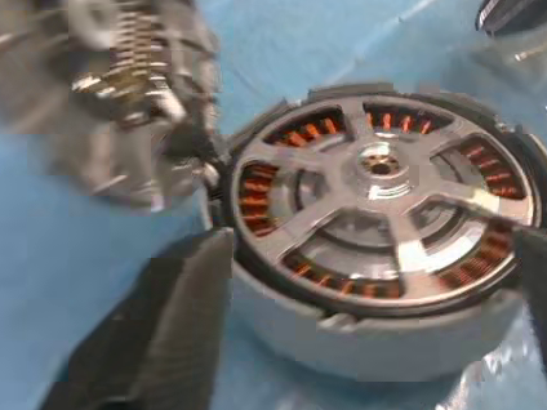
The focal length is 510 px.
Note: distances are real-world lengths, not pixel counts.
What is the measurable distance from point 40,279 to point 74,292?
0.040 ft

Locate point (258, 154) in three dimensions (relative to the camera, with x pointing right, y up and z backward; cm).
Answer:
(-0.4, 1.4, -14.1)

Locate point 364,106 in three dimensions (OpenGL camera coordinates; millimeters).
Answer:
(28, 30, -152)

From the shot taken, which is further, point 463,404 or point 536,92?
point 536,92

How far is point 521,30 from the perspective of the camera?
0.17 meters

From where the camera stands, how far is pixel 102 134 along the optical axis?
109 mm

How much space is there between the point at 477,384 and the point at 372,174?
6.9 cm

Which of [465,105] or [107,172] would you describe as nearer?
[107,172]

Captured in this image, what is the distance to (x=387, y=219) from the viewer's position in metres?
0.12

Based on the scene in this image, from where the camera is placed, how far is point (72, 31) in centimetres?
10.5

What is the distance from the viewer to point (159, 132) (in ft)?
0.39

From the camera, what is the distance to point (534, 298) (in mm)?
91

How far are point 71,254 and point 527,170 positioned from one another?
0.14 metres

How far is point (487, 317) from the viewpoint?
0.372ft

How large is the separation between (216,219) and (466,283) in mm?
63

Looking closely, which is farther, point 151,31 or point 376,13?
point 376,13

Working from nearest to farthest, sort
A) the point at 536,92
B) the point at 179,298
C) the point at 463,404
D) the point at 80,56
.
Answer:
the point at 179,298
the point at 80,56
the point at 463,404
the point at 536,92

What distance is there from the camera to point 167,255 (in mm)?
89

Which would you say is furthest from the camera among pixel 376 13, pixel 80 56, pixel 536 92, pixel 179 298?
pixel 376 13

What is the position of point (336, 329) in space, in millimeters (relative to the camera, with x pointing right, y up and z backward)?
(14, -28, -112)

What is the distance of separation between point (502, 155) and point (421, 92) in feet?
0.11

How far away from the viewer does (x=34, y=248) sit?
0.555 feet
